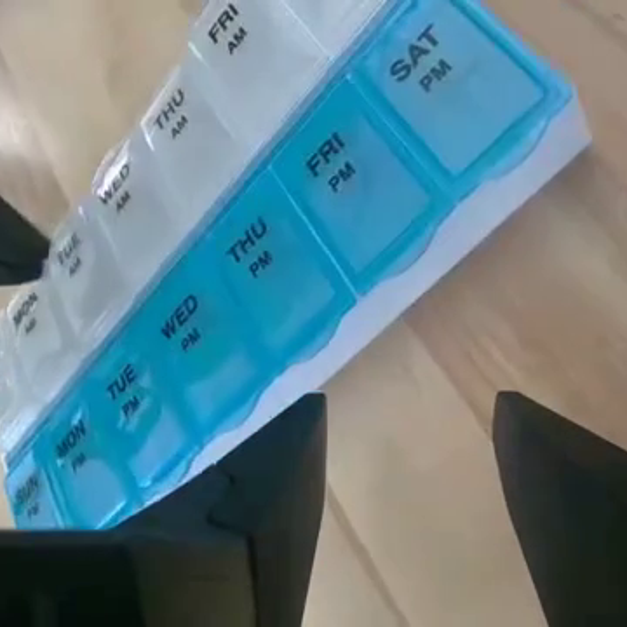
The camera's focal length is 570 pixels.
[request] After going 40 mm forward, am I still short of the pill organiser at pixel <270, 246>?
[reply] Nope
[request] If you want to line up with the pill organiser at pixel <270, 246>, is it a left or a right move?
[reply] Hmm, left.
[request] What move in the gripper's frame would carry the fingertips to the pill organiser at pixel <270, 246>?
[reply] Go 29 mm left, 27 mm up and 25 mm forward.
